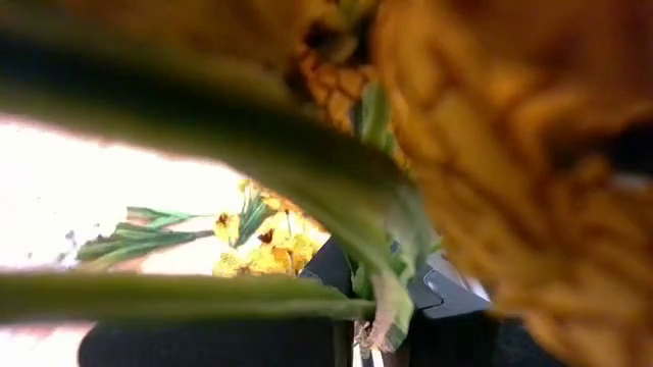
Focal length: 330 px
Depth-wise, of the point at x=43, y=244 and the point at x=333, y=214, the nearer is the point at x=333, y=214.
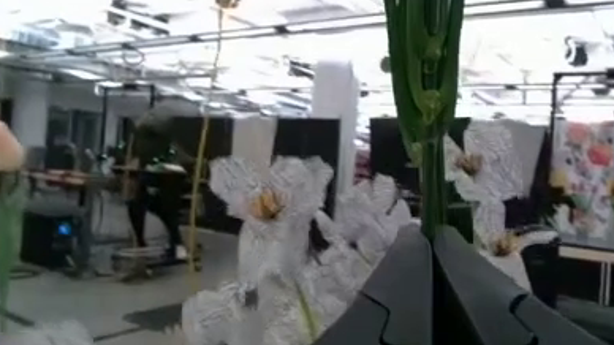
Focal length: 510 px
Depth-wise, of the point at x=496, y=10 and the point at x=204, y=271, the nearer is the point at x=496, y=10.
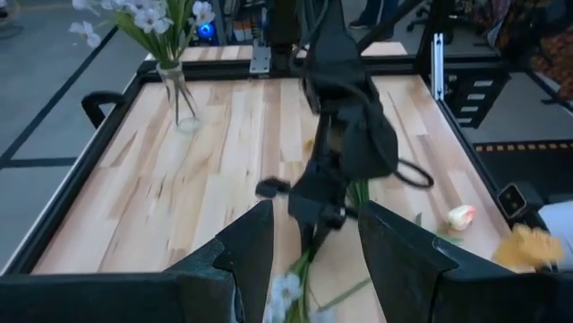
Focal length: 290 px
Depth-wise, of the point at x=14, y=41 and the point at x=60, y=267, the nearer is the point at x=60, y=267.
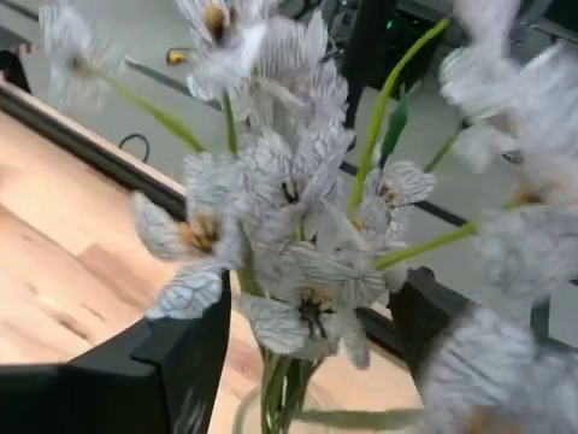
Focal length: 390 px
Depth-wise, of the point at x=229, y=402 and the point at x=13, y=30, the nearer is the point at x=229, y=402.
